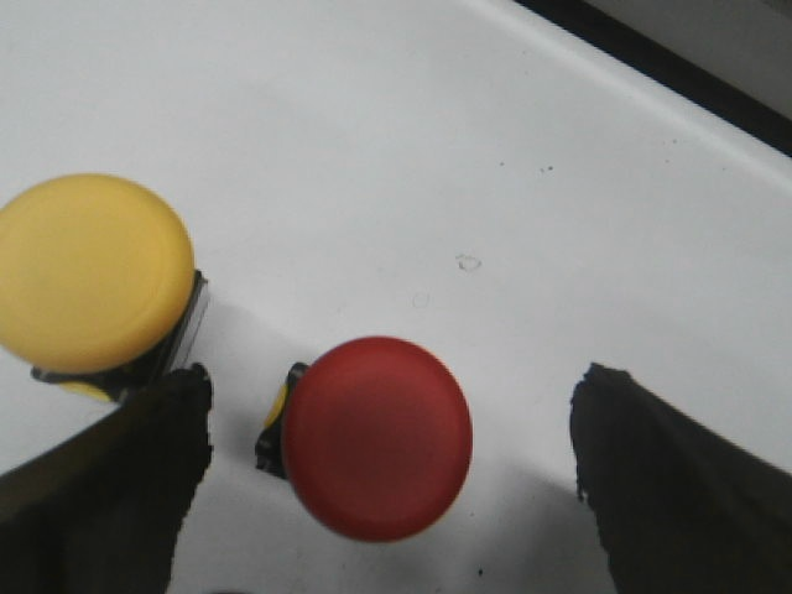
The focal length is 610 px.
How wide does the hand have to open to take the round red domed button cap near (x=378, y=432)? Roughly is fine. Write numbers in words.
Four centimetres.
